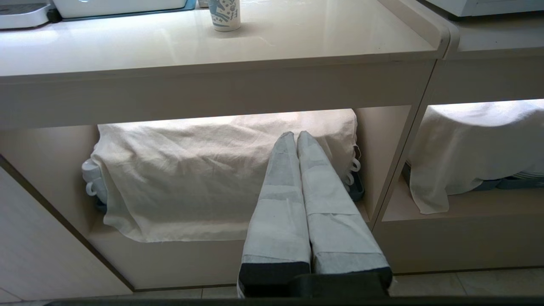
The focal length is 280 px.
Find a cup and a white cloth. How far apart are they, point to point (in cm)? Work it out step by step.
Cup: at (229, 24), depth: about 51.8 cm
White cloth: at (478, 143), depth: about 71.4 cm
Difference in the image plane: about 65.5 cm
Depth difference = 71.4 - 51.8 = 19.6 cm
Total distance = sqrt(difference in the image plane^2 + depth difference^2) = sqrt(65.5^2 + 19.6^2) = 68.4 cm
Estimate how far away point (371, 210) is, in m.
0.766
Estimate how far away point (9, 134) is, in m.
0.561
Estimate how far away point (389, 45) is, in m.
0.447
